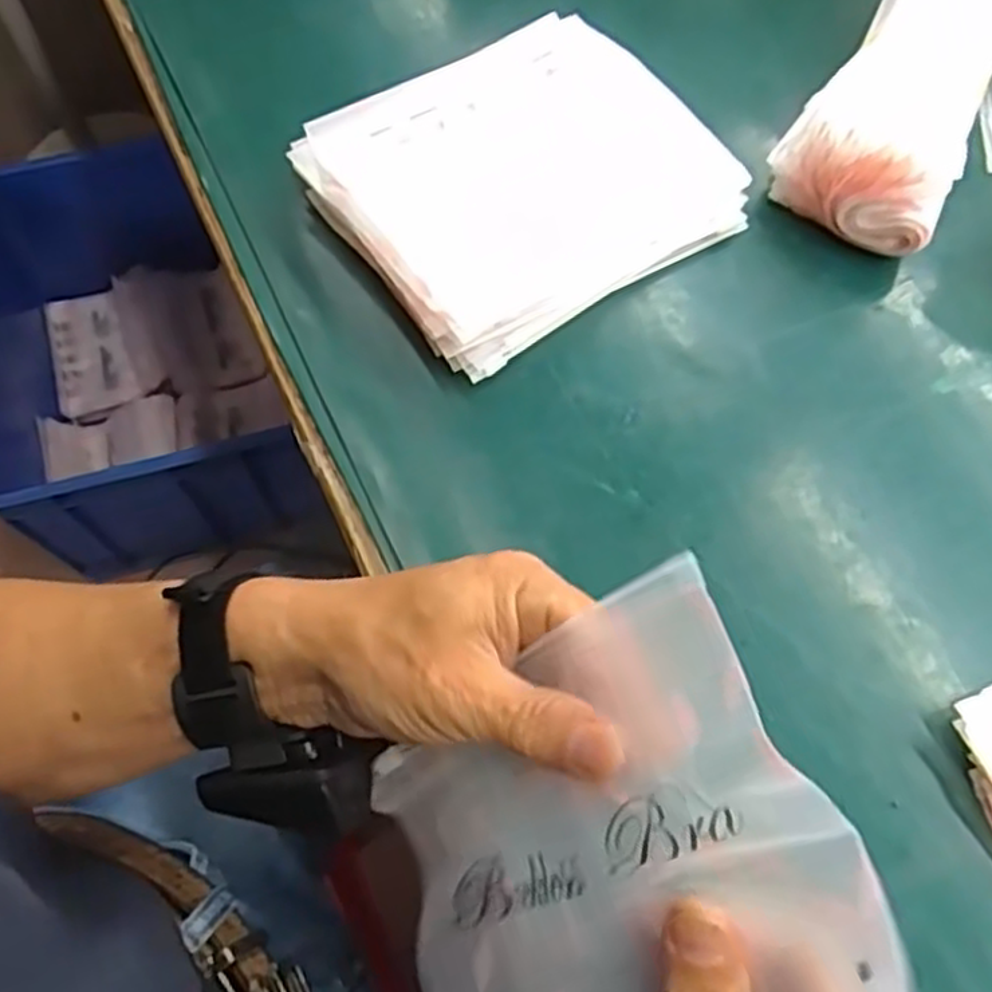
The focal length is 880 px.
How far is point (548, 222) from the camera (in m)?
0.465
